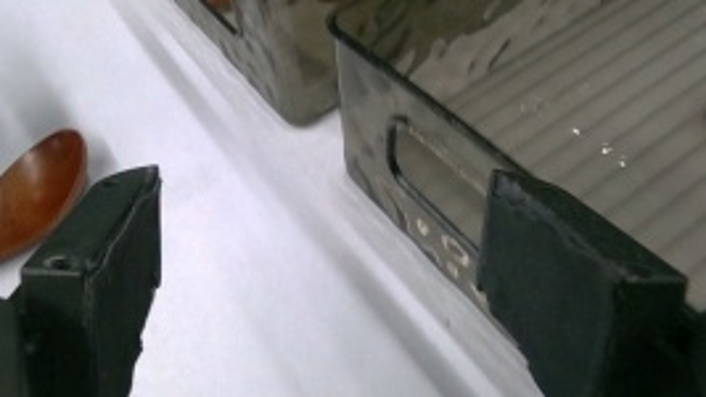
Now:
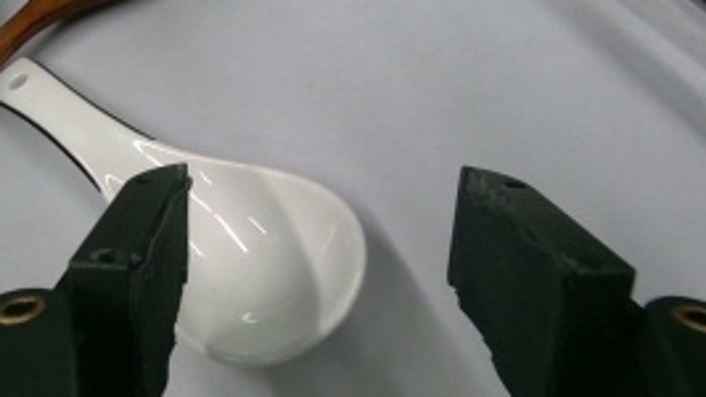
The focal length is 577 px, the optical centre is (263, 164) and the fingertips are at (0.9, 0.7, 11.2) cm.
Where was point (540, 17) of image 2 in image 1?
[319, 263]
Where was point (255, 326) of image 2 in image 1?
out of view
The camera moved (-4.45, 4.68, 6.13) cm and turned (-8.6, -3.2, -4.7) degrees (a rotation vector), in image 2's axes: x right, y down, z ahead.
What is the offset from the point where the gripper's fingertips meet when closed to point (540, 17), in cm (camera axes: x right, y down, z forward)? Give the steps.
Same point in image 1: (319, 263)
Lens distortion: small
Without the rotation = (319, 263) rotated by (8.6, 3.2, 4.7) degrees = (346, 181)
Disparity in x = 346 − 540 = -194 px
Pixels from centre = 346 − 263 = 83 px
Depth = (focal length × move right − pixels from centre × move ahead) ÷ disparity = (577 × (-4.45) − 83 × 6.13) ÷ (-194) = (-2567.65 − 508.79) ÷ (-194) = -3076.44 ÷ (-194) = 15.9 cm
Right of the camera = (x − centre x) × depth ÷ focal length = (540 − 263) × 15.9 ÷ 577 = 7.6 cm
Down from the camera = (y − centre y) × depth ÷ focal length = (17 − 164) × 15.9 ÷ 577 = -4.1 cm
Offset = (right, down, depth) − fingertips = (7.6, -4.1, 15.9) − (0.9, 0.7, 11.2) = (6.7, -4.8, 4.7) cm
Would closing now pinch that exact spot? no
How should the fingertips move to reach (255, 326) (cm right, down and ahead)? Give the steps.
Same point in image 1: out of view, so can't triangulate
Depth ≈ 11.6 cm
Right of the camera = (x − centre x) × depth ÷ focal length = (255 − 263) × 11.6 ÷ 577 = -0.2 cm
Down from the camera = (y − centre y) × depth ÷ focal length = (326 − 164) × 11.6 ÷ 577 = 3.3 cm
Offset = (right, down, depth) − fingertips = (-0.2, 3.3, 11.6) − (0.9, 0.7, 11.2) = (-1.1, 2.6, 0.4) cm
Would closing now pinch that exact spot? no
